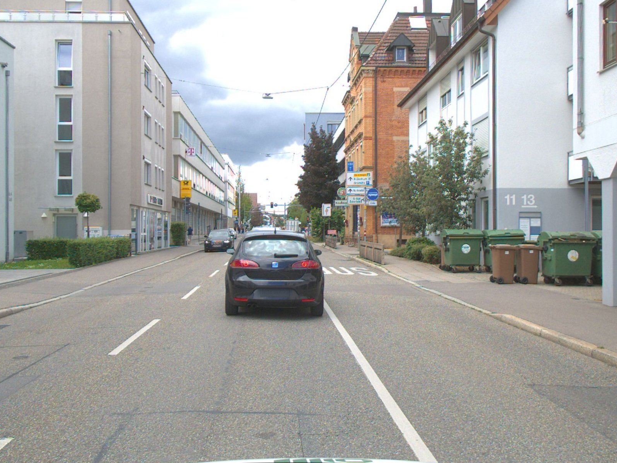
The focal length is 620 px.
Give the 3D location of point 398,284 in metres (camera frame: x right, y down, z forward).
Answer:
(2.53, 1.43, 17.69)

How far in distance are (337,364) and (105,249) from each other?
20744 millimetres

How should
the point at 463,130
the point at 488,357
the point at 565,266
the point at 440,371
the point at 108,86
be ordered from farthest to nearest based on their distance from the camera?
the point at 108,86, the point at 463,130, the point at 565,266, the point at 488,357, the point at 440,371

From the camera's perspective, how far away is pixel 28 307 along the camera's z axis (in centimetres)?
1243

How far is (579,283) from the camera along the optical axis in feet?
58.6

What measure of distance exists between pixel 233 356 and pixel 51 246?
76.3 ft

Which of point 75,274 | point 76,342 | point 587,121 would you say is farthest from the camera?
point 75,274

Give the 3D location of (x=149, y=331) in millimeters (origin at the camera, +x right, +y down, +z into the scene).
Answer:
(-2371, 1415, 9191)

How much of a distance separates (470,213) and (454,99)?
6385mm

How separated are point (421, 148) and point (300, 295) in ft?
84.4

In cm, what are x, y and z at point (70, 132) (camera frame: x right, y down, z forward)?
(-1438, -568, 3717)

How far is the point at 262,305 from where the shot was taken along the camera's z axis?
33.0 ft

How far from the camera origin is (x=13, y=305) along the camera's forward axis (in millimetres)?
12419

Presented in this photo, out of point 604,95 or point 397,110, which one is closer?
point 604,95

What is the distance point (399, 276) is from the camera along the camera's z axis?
20.4 metres

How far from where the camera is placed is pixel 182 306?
1213 cm

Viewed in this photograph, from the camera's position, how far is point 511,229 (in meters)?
21.1

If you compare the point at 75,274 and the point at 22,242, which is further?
the point at 22,242

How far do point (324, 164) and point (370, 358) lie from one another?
63.7m

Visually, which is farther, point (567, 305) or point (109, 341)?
point (567, 305)

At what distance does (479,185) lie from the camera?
24.4m

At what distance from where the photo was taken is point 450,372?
6.91 metres

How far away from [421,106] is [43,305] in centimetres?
2591
